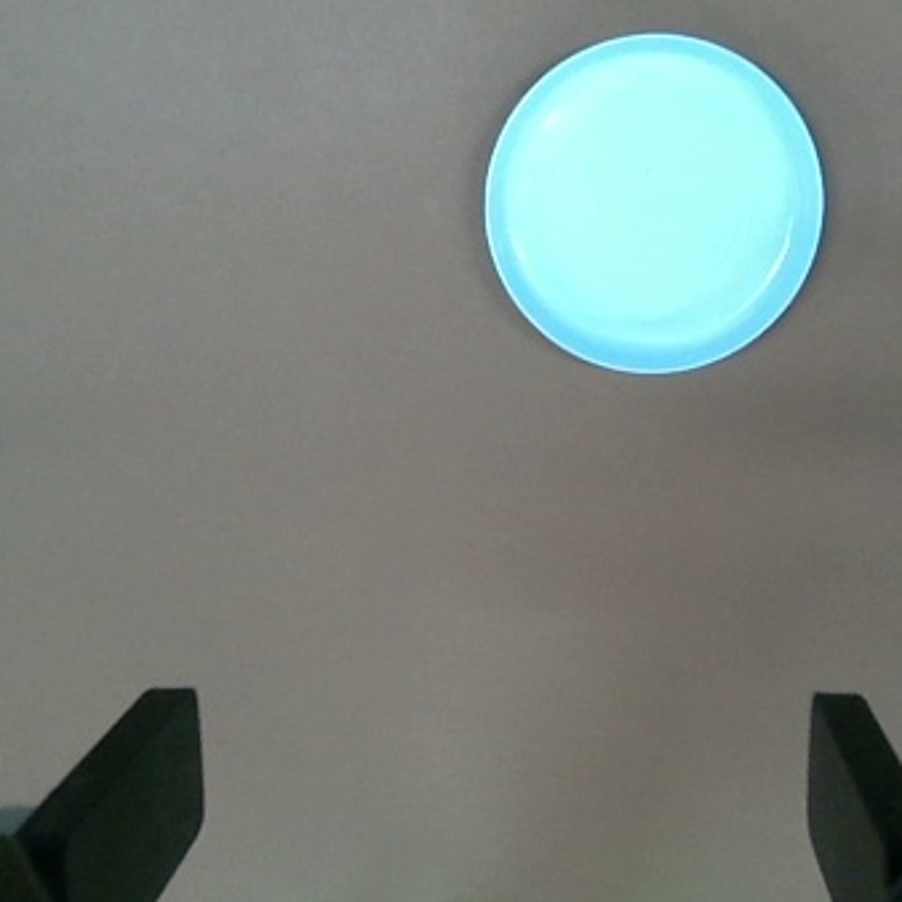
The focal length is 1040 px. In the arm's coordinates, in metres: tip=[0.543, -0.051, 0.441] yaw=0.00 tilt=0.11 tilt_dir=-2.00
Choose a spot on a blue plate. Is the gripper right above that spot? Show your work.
Blue plate: at (652, 196)
Spot straight below the gripper: (585, 326)
Error right in the image ~ 0.039 m
Error up in the image ~ 0.073 m
Image right, in the arm's axes = (cos(yaw), sin(yaw)) = (cos(0.00), sin(0.00)) = (1.000, 0.000)
Image up, in the arm's axes = (-sin(yaw), cos(yaw)) = (0.000, 1.000)
Move = error right * image right + error up * image up = 0.039 * (1.000, 0.000) + 0.073 * (0.000, 1.000) = (0.039, 0.073) m
Goal = tip + move = (0.543, -0.051) + (0.039, 0.073) = (0.582, 0.022) m
Distance to move = sqrt(0.039**2 + 0.073**2) = 0.083 m
Lined up (within 0.02 m)? 0.083 >= 0.02, so no
